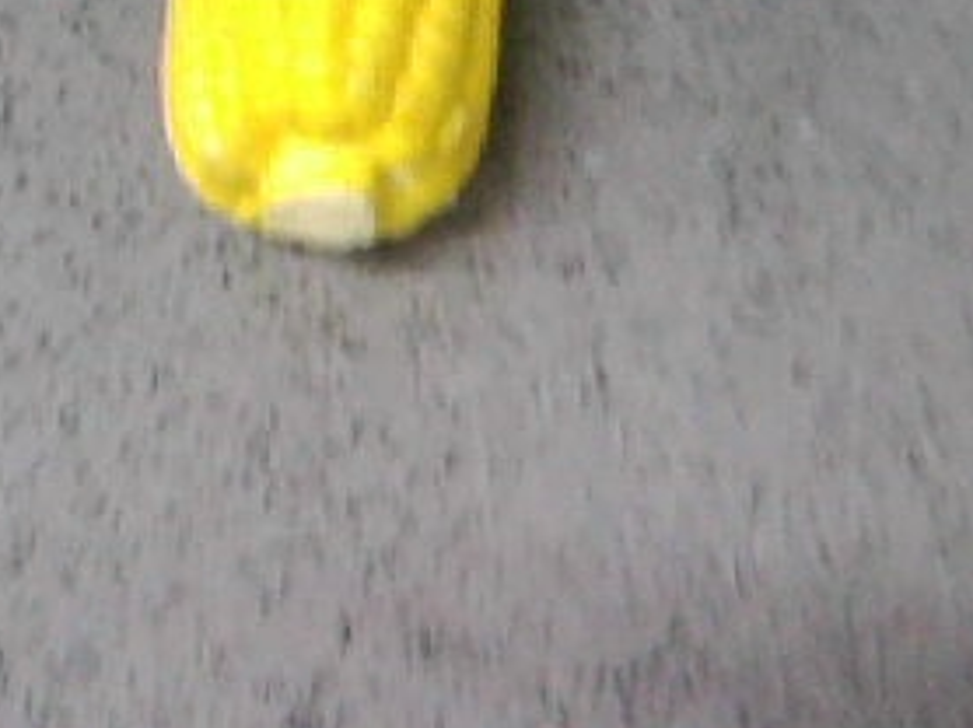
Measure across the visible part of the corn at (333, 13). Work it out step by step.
True span ≈ 4.9 cm
Edge pixels: (168, 7), (497, 20)
Apparent span = √((497 - 168)² + (20 - 7)²) = 329 px
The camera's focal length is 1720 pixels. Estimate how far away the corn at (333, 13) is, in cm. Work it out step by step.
Depth = focal length × true span / apparent span = 1720 × 4.9 / 329 = 25.6 cm
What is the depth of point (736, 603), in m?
0.259
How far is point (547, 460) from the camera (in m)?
0.268
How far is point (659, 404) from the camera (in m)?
0.269
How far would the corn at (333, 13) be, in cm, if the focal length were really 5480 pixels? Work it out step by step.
Depth = focal length × true span / apparent span = 5480 × 4.9 / 329 = 81.6 cm
